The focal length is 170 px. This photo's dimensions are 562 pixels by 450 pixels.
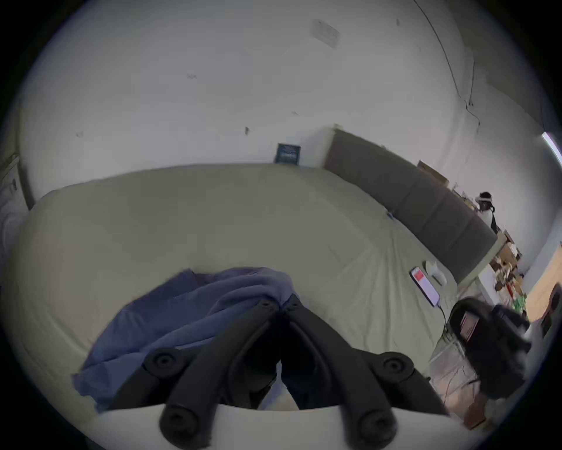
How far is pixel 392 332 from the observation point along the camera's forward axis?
0.292 metres

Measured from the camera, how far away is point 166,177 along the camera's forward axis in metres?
0.601

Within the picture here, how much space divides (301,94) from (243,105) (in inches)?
14.35

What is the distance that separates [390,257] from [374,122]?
1321 mm

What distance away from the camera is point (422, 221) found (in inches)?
22.65

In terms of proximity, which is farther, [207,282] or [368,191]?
[368,191]

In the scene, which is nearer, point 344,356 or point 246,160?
point 344,356

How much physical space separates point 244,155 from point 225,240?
26.43 inches

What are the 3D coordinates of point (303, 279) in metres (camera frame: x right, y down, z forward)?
(0.052, 0.125, 0.370)

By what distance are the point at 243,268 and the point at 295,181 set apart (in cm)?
59.8

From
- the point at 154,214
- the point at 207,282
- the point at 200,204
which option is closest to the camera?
the point at 207,282

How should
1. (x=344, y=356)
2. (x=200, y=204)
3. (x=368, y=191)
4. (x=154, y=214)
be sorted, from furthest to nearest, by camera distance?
1. (x=368, y=191)
2. (x=200, y=204)
3. (x=154, y=214)
4. (x=344, y=356)

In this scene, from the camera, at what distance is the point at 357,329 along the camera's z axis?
11.57 inches

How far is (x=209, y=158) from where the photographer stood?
2.636 ft

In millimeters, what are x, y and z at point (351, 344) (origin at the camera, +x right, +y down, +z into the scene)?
(141, 242, 263)

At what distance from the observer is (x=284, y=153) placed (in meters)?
1.017

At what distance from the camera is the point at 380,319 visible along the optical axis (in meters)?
0.318

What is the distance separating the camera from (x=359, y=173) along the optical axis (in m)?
0.866

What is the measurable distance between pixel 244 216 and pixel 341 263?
0.320 meters

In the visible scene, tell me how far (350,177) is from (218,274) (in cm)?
90.0

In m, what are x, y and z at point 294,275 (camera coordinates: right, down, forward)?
(0.029, 0.116, 0.373)

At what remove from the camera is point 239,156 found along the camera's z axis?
88.6 cm

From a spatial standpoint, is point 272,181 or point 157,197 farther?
point 272,181
